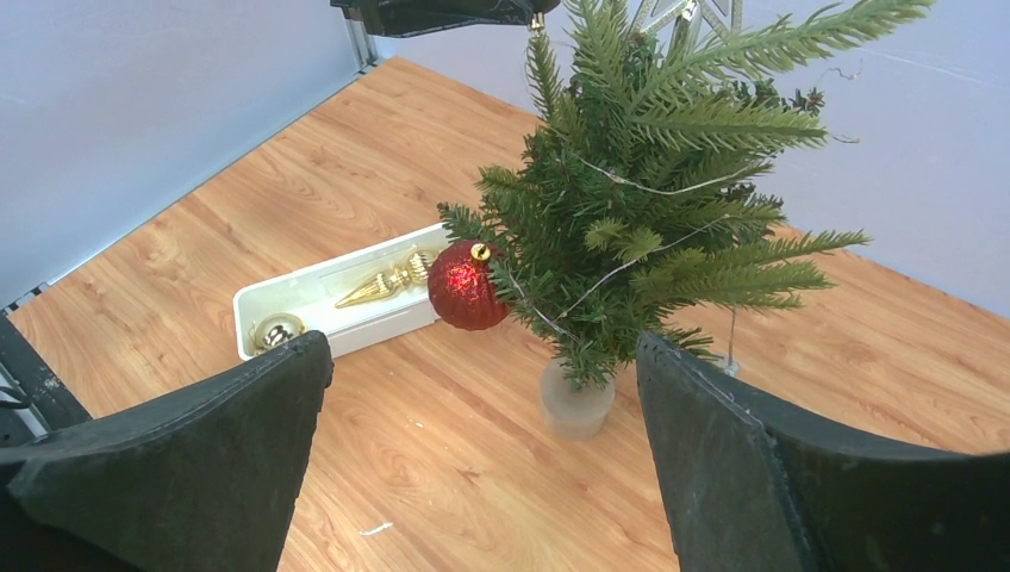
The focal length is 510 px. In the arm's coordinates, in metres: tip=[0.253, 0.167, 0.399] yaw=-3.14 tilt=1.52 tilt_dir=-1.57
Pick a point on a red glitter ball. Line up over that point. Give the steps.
Red glitter ball: pixel (468, 306)
Where the gripper would land: (508, 562)
Offset right in the image: about -0.018 m
Offset up in the image: about 0.098 m
Image right, in the arm's axes = (cos(yaw), sin(yaw)) = (cos(-3.14), sin(-3.14)) = (-1.000, -0.002)
Image up, in the arm's axes = (-sin(yaw), cos(yaw)) = (0.002, -1.000)
Move = offset right * image right + offset up * image up = -0.018 * (-1.000, -0.002) + 0.098 * (0.002, -1.000) = (0.018, -0.098) m
Target = tip + move = (0.253, 0.167) + (0.018, -0.098) = (0.271, 0.069) m
Length of the move = sqrt(0.018^2 + (-0.098)^2) = 0.100 m
Lined up before the move (within 0.02 m)? 0.100 >= 0.02, so no
